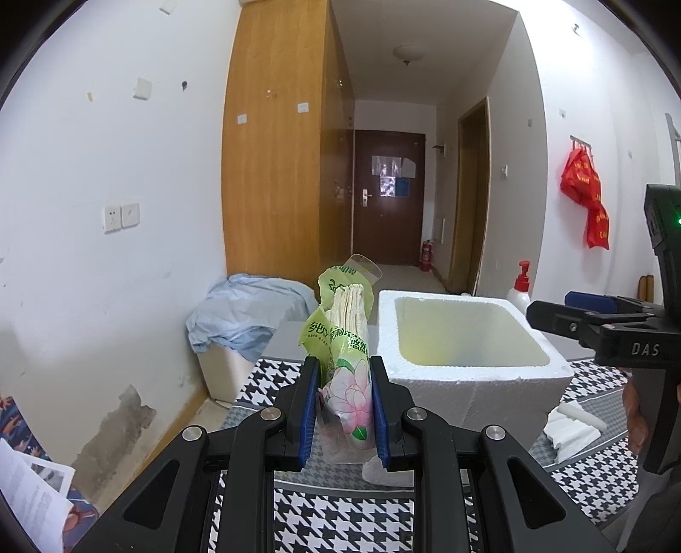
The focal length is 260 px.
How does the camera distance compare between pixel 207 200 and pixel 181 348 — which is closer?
pixel 181 348

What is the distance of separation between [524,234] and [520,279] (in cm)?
131.5

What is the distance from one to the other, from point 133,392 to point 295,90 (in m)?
1.637

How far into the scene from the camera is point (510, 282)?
1.512m

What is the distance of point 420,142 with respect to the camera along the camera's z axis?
10.643 ft

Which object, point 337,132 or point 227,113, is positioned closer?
point 227,113

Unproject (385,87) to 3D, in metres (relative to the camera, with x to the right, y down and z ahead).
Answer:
(0.564, -2.716, 2.586)

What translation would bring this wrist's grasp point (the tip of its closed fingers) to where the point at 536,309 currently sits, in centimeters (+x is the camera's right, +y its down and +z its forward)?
(12.4, -2.6, 0.4)

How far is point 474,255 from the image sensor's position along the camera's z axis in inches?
91.90

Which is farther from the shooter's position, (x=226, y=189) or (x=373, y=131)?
(x=373, y=131)

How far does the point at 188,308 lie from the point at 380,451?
131.1 centimetres

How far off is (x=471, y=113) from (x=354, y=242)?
2.503 meters

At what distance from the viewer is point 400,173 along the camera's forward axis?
345.9cm

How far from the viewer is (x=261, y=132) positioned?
46.91 inches

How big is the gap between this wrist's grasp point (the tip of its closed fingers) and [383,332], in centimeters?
10.2

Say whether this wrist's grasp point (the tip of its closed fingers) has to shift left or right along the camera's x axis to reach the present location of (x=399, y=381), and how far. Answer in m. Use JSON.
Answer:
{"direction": "right", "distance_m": 0.038}

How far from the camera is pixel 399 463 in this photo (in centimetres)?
6.6

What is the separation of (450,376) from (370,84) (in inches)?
143.06

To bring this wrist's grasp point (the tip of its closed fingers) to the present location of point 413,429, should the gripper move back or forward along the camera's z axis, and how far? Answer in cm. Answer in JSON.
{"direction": "back", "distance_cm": 5.8}

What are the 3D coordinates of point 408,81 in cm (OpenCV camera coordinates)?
(79.8, -258.4, 229.9)

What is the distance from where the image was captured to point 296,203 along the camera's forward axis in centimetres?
132.9

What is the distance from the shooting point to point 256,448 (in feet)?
0.206

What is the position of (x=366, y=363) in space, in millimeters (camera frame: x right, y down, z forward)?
(9, 26, 98)

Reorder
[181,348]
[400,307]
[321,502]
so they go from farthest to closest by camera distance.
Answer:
[181,348] → [400,307] → [321,502]

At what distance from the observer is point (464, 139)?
2204 millimetres

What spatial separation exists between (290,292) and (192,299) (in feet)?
1.715

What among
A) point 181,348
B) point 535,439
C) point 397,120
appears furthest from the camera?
point 397,120
